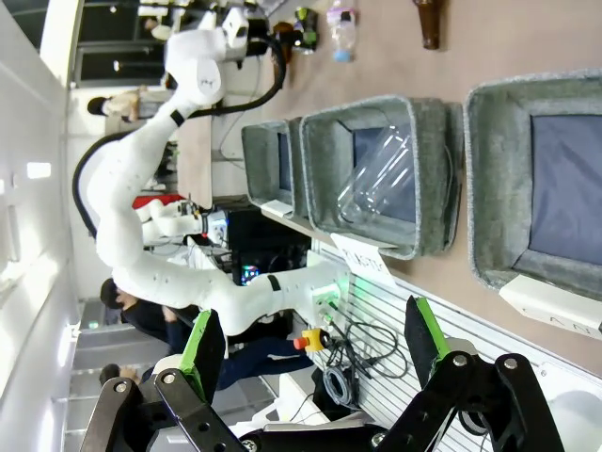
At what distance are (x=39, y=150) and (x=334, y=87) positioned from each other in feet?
14.643

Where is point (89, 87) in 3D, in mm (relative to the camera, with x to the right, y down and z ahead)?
(-3492, -2427, 4545)

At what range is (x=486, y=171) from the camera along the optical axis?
1.152 feet

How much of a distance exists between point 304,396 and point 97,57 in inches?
232.23

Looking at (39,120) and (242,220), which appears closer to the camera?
(242,220)

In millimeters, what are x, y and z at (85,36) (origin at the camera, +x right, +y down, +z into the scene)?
(-3577, -3274, 4179)

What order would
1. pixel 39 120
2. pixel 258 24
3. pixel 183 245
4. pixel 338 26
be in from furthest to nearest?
pixel 39 120 → pixel 183 245 → pixel 258 24 → pixel 338 26

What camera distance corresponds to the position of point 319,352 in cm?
108.9

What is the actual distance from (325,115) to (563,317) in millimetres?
489

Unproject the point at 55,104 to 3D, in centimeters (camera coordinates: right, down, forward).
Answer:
(-380.1, -199.1, 405.2)

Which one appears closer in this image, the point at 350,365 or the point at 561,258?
the point at 561,258

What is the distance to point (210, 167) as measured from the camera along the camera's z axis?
1799mm

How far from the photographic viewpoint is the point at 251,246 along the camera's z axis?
2.164 metres

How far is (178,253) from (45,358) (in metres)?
2.125

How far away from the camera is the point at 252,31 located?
674mm

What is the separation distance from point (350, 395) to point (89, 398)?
327.0 centimetres

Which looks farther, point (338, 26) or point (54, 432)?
point (54, 432)

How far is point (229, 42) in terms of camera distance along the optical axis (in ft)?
2.122

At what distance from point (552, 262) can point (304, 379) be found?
99.9 cm

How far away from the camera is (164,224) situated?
1.912 meters

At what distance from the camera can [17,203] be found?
2.678 meters

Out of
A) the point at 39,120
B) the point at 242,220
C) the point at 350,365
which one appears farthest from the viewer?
the point at 39,120

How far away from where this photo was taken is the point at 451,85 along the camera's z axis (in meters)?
0.441
